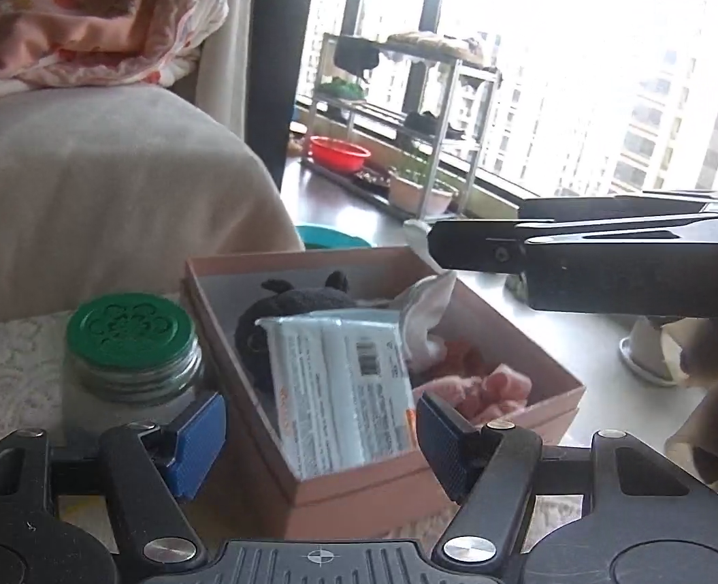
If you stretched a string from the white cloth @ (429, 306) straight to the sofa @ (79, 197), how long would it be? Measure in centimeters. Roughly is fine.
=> 26 centimetres
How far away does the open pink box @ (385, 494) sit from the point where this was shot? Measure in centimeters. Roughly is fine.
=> 23 centimetres
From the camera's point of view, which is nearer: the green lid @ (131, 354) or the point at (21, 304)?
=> The green lid @ (131, 354)
